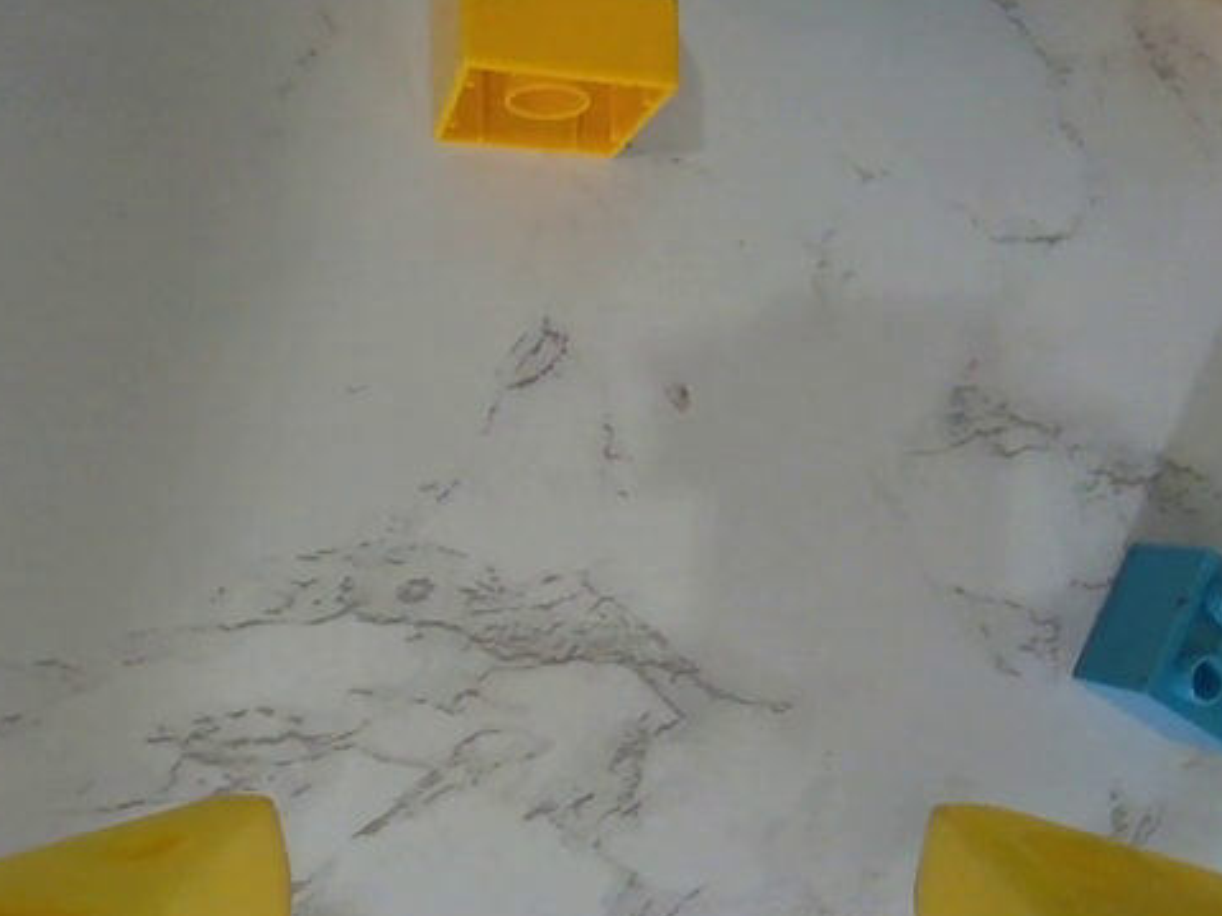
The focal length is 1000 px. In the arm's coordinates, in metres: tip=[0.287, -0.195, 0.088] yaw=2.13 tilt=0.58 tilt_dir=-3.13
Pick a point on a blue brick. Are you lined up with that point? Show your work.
Blue brick: pixel (1195, 646)
Where the gripper would land: (459, 704)
Gap right in the image ≈ 0.138 m
Gap up in the image ≈ 0.007 m
Image right, in the arm's axes = (cos(yaw), sin(yaw)) = (cos(2.13), sin(2.13)) = (-0.531, 0.848)
Image up, in the arm's axes = (-sin(yaw), cos(yaw)) = (-0.848, -0.531)
Move = gap right × image right + gap up × image up = 0.138 × (-0.531, 0.848) + 0.007 × (-0.848, -0.531) = (-0.079, 0.113) m
New position = tip + move = (0.287, -0.195) + (-0.079, 0.113) = (0.208, -0.082) m
Length of the move = √((-0.079)² + 0.113²) = 0.138 m
Lined up (within 0.02 m)? 0.138 ≥ 0.02, so no
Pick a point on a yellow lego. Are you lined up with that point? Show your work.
Yellow lego: pixel (554, 24)
Where the gripper would land: (459, 704)
Gap right in the image ≈ 0.007 m
Gap up in the image ≈ 0.100 m
Image right, in the arm's axes = (cos(yaw), sin(yaw)) = (cos(2.13), sin(2.13)) = (-0.531, 0.848)
Image up, in the arm's axes = (-sin(yaw), cos(yaw)) = (-0.848, -0.531)
Move = gap right × image right + gap up × image up = 0.007 × (-0.531, 0.848) + 0.100 × (-0.848, -0.531) = (-0.089, -0.047) m
New position = tip + move = (0.287, -0.195) + (-0.089, -0.047) = (0.198, -0.242) m
Length of the move = √((-0.089)² + (-0.047)²) = 0.101 m
Lined up (within 0.02 m)? 0.101 ≥ 0.02, so no
